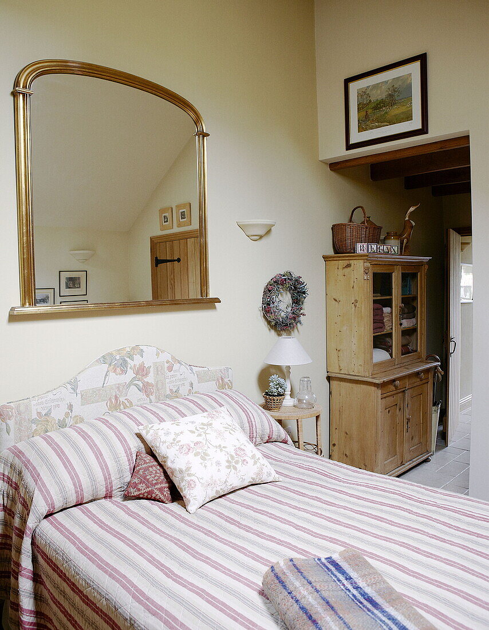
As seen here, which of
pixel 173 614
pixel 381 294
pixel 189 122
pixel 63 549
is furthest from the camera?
pixel 381 294

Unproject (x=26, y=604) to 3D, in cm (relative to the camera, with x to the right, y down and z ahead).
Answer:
(-73, 97, 165)

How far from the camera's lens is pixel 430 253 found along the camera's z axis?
500cm

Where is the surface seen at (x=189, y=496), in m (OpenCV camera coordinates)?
(-0.20, 0.66, 1.79)

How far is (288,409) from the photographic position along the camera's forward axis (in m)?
2.91

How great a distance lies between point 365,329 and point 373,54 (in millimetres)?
1836

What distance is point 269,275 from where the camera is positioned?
322cm

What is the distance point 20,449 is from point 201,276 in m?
1.30

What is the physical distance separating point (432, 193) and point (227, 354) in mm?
3239

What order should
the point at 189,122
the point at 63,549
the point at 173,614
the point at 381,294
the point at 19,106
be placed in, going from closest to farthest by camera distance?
the point at 173,614 < the point at 63,549 < the point at 19,106 < the point at 189,122 < the point at 381,294

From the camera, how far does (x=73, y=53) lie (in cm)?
222

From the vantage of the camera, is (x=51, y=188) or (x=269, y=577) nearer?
(x=269, y=577)

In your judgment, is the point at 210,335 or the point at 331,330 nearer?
the point at 210,335

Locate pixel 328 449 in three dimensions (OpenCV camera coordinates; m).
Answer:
(0.63, 1.01, 3.66)

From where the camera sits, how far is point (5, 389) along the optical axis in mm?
2023

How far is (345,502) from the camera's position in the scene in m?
1.80

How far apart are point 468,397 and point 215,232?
428 centimetres

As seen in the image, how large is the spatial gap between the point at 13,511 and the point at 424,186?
417cm

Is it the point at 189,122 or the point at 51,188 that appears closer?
the point at 51,188

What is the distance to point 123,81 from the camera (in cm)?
238

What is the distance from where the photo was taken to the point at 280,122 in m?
3.27

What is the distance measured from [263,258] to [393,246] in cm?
125

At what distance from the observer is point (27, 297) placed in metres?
2.06
